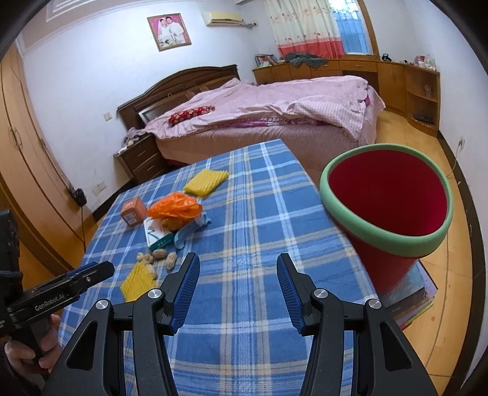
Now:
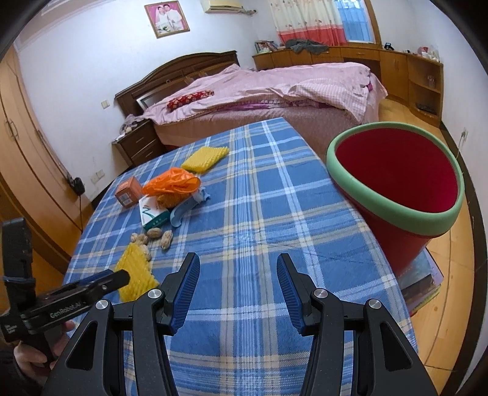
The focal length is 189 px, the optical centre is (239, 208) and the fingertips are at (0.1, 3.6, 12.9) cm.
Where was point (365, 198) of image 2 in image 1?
[353, 225]
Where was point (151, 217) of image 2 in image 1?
[156, 239]
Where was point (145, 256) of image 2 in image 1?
[152, 275]
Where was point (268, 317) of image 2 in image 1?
[262, 331]
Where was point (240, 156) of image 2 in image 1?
[239, 180]
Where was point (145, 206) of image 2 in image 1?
[149, 227]
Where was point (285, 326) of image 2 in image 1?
[277, 338]
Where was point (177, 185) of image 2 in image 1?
[180, 210]
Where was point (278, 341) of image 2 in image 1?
[270, 352]
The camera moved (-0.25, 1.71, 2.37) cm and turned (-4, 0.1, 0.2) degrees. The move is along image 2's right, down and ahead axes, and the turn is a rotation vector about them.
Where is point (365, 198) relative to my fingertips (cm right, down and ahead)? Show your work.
Same point in image 1: (353, 225)
Lens distortion: too large to triangulate
Depth by eye ~ 17.3 cm
Right of the camera ~ 13.8 cm
Down from the camera ~ -1.1 cm
From the fingertips = (right, down, depth) - fingertips = (13.8, -1.1, 17.3) - (0.1, 3.6, 12.9) = (13.7, -4.7, 4.4) cm
Between the fingers? no
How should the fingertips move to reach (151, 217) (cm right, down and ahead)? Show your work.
Same point in image 1: (156, 239)
Lens distortion: small
With the camera's turn undone = (156, 239) rotated by (4, -0.1, -0.2) degrees = (156, 226)
Disparity in y = 226 - 217 = 9 px, too small to triangulate
Depth by eye ~ 26.9 cm
Right of the camera ~ -13.7 cm
Down from the camera ~ 1.4 cm
From the fingertips = (right, down, depth) - fingertips = (-13.7, 1.4, 26.9) - (0.1, 3.6, 12.9) = (-13.8, -2.2, 14.0) cm
Between the fingers? no
